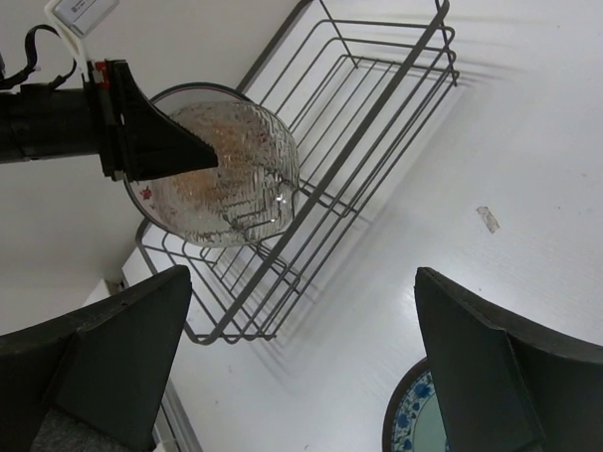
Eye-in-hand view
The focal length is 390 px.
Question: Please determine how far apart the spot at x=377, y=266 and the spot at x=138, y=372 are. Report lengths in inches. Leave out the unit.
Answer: 12.7

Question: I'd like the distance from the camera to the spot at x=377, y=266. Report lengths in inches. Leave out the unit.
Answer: 16.0

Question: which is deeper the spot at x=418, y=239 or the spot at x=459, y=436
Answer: spot at x=418, y=239

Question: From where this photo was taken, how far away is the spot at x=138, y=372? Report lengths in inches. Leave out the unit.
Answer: 4.2

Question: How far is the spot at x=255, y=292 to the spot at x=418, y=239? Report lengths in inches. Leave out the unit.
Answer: 8.6

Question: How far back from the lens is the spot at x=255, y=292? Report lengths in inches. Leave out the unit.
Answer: 19.7

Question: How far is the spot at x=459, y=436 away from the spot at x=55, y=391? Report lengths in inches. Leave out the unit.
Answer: 3.7

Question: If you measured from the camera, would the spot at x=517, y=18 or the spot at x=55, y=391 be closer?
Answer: spot at x=55, y=391

